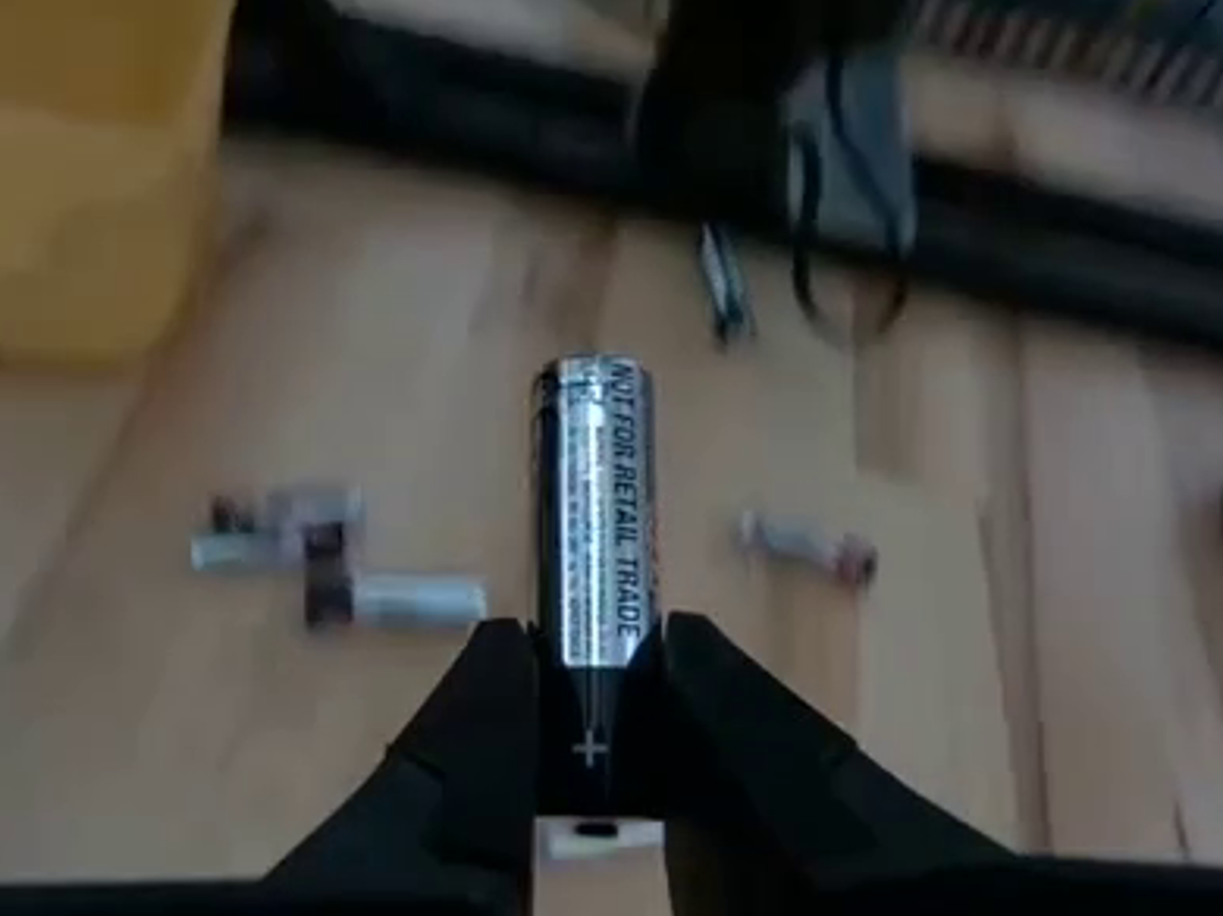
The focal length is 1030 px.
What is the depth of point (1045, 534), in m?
0.337
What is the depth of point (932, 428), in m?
0.359
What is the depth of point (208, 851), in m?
0.243
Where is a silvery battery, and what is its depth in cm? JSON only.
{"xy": [597, 390], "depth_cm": 11.2}
